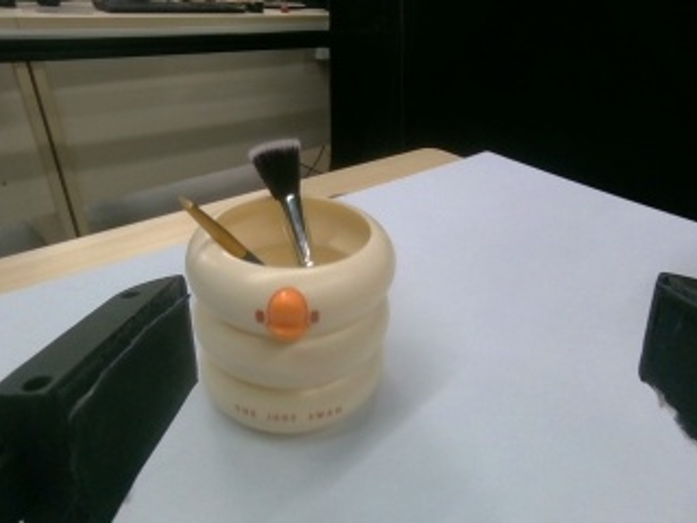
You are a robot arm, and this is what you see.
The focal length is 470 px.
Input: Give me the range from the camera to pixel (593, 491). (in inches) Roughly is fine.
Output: 9 inches
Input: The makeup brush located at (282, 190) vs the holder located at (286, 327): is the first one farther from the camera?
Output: Yes
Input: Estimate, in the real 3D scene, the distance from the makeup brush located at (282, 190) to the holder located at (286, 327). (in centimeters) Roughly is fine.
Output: 9 centimeters
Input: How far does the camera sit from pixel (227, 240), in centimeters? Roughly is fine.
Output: 20 centimeters
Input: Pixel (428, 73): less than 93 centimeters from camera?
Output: No
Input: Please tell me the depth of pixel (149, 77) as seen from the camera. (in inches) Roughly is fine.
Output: 53 inches
